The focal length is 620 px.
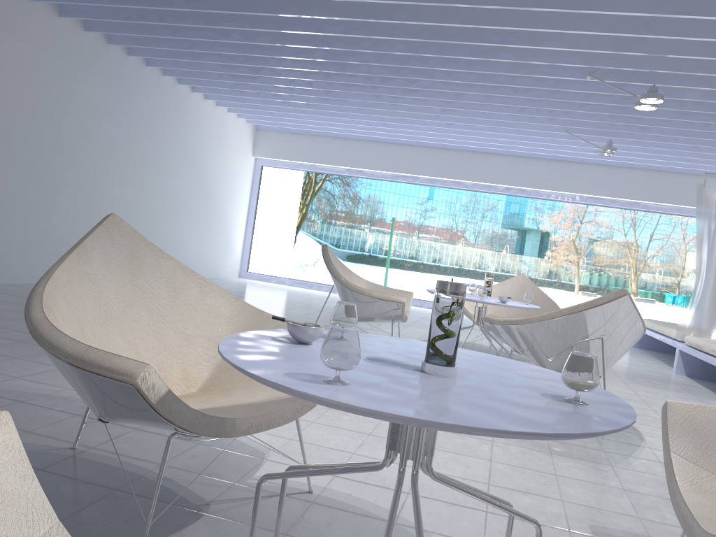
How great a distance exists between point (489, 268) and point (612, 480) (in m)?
8.66

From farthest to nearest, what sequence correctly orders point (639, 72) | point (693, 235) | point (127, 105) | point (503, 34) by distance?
point (693, 235) > point (127, 105) > point (639, 72) > point (503, 34)

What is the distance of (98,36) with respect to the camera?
619cm

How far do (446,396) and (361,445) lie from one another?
146 cm

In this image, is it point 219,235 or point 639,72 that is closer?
point 639,72

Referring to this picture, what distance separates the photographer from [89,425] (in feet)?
7.22

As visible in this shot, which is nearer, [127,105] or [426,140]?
[127,105]

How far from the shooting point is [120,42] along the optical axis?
6.28 m

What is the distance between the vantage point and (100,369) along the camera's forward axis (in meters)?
1.25

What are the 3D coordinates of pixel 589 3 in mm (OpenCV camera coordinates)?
(1463, -1671, 3914)

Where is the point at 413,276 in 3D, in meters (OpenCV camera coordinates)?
(1.01, 0.15, 11.27)

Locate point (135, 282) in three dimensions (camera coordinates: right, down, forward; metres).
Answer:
(-0.68, 0.04, 1.90)

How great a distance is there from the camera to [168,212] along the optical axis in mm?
7921

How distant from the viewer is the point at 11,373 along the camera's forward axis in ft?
8.92

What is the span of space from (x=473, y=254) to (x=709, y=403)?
655cm

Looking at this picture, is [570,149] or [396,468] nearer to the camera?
[396,468]

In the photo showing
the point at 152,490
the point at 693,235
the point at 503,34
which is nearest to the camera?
the point at 152,490

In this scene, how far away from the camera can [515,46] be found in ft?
15.5

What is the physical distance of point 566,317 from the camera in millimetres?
3373

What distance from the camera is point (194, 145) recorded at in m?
8.28

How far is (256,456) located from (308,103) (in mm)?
6176

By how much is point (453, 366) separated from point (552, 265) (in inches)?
394

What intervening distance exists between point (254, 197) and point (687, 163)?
6.37 m
